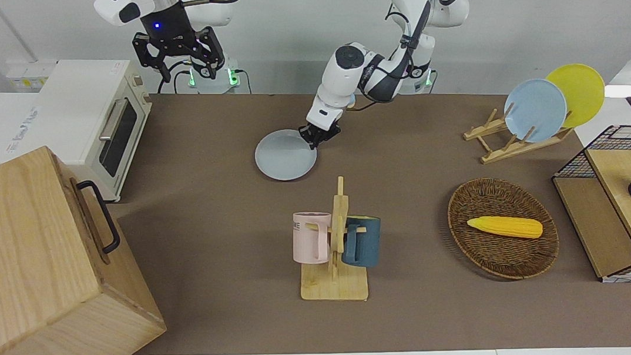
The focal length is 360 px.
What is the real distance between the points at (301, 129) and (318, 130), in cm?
4.7
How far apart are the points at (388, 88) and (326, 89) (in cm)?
15.2
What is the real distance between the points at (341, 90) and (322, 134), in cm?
20.8
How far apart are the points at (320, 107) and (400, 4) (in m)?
0.305
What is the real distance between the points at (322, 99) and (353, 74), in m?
0.112
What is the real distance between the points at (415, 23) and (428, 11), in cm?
3.9
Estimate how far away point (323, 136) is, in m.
1.046
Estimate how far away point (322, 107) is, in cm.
90.9
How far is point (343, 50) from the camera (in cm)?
82.8
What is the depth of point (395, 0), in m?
0.849
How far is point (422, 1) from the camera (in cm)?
82.8
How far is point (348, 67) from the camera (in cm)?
81.4
